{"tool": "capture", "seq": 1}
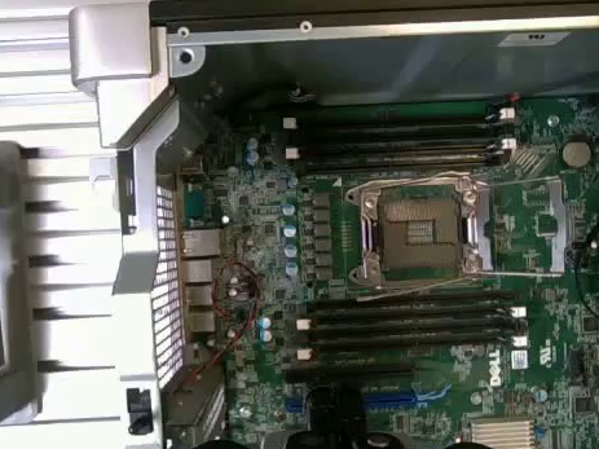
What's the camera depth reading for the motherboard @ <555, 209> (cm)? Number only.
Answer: 30.8
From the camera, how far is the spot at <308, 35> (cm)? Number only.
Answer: 21.2
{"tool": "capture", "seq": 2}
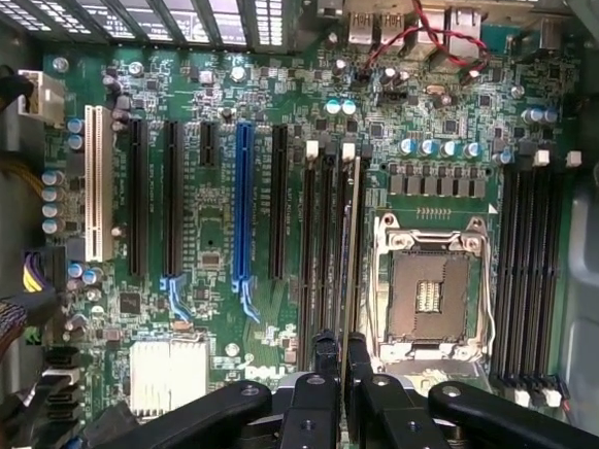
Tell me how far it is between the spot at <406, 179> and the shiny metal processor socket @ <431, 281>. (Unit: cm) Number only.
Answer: 6.6
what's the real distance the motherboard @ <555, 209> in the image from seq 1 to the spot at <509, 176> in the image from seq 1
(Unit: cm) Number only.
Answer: 6.0
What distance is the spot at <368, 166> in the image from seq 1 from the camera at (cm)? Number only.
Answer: 36.0
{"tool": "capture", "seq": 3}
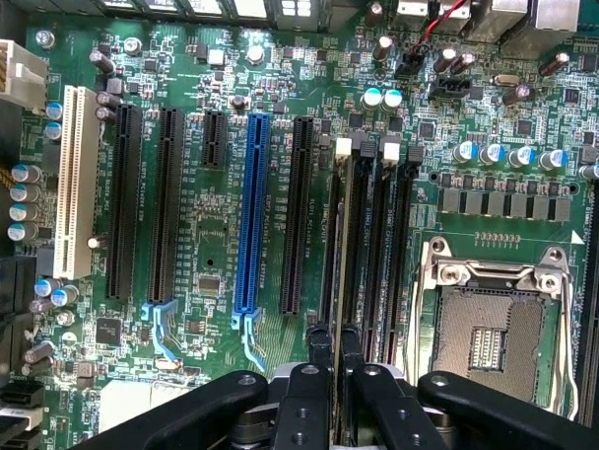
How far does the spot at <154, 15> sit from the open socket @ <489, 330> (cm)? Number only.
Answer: 21.6
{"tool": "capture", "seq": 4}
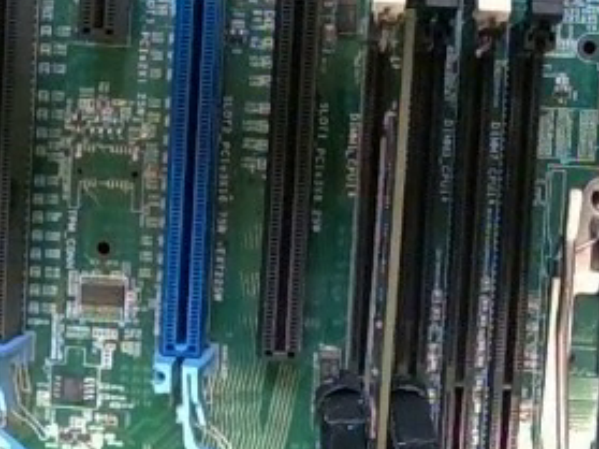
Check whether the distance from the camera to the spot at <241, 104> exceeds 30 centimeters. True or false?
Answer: false
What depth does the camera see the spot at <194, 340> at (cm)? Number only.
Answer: 17.9
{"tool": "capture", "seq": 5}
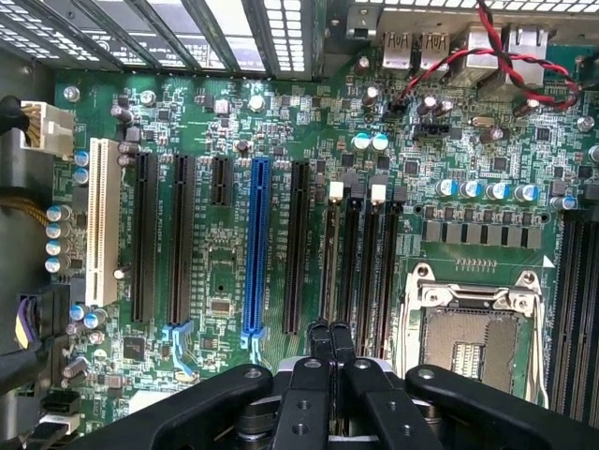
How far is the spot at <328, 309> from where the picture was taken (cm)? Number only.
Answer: 19.7
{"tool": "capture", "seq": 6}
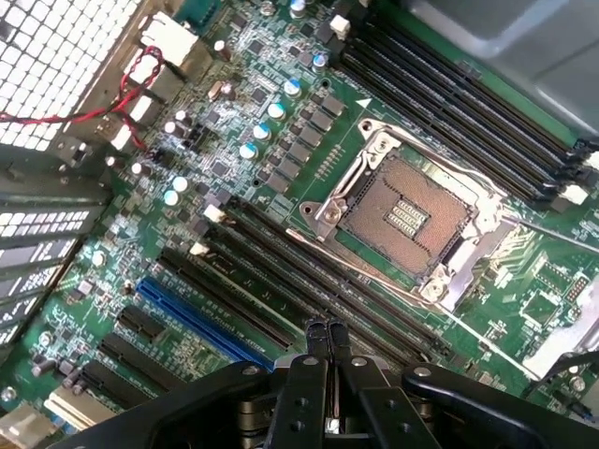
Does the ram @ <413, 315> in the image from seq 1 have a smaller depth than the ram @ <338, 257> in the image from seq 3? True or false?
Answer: false
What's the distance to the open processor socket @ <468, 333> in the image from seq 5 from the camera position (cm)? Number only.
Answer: 19.5
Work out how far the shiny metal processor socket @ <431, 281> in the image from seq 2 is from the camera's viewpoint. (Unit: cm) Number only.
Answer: 25.1
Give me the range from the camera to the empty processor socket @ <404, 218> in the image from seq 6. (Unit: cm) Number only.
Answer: 20.5
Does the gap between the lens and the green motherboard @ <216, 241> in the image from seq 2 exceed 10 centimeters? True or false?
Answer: true
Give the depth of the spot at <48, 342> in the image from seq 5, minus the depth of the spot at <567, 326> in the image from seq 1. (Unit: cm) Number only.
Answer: -17.5
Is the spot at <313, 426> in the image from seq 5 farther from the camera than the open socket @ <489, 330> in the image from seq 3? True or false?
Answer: false
